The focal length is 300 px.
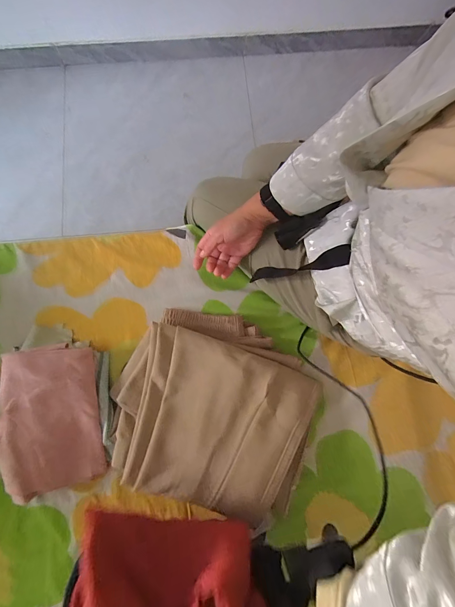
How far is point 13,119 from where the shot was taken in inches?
47.97

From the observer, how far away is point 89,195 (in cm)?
113.2

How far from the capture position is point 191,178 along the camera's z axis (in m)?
1.131

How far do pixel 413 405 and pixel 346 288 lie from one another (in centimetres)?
33.2

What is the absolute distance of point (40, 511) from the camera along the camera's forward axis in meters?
0.554

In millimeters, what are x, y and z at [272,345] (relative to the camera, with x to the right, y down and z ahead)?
(80, 72, 585)

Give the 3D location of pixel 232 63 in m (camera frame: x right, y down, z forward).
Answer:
(0.024, -1.175, 1.299)

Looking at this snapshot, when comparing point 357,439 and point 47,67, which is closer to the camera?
point 357,439

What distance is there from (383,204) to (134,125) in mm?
1346

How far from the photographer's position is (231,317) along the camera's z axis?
1.911ft

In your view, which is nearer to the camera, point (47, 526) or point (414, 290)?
point (414, 290)

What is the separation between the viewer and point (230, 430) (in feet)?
1.801

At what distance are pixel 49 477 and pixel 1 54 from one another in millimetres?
1775

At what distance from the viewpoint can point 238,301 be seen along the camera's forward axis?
2.001ft

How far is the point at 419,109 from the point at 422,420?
1.898ft

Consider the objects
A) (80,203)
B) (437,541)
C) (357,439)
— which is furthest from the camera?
(80,203)

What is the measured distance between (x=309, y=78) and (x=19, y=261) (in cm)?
139.8

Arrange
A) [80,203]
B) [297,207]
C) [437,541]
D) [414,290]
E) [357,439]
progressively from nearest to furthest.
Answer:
[414,290]
[437,541]
[297,207]
[357,439]
[80,203]

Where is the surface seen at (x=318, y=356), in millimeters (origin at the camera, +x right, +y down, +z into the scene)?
(177, 98, 625)

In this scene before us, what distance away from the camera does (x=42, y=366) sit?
50.9 cm

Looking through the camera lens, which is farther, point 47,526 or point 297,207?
point 47,526

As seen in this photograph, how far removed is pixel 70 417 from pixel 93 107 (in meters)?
1.457

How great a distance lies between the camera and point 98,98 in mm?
1294
